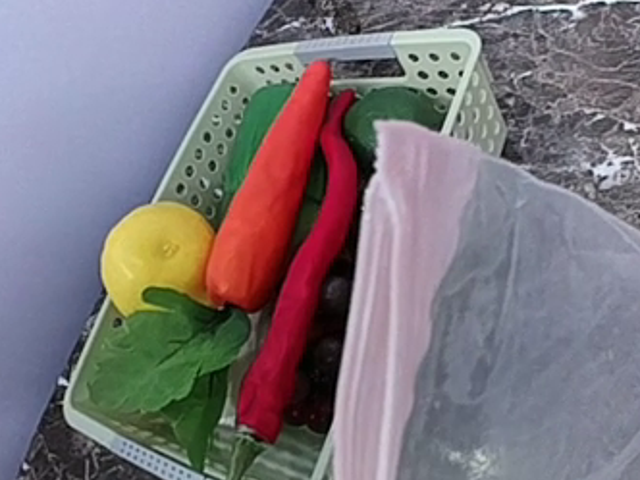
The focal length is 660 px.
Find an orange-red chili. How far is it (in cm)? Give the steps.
Pixel: (268, 203)
Opposite edges: (245, 174), (304, 193)
Size in the image = sqrt((304 - 245)^2 + (193 - 174)^2) = 62 px
Real size ≈ 3.6 cm
Depth = focal length * real size / size in the image = 660 * 3.6 / 62 = 38.3 cm
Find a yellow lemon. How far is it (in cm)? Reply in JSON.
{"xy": [159, 251], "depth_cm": 36.3}
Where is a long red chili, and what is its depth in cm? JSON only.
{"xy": [305, 299], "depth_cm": 33.8}
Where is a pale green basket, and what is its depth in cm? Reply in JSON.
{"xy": [446, 58], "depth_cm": 37.9}
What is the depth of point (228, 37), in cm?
65.3
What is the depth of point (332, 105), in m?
0.412
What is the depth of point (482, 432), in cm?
34.1
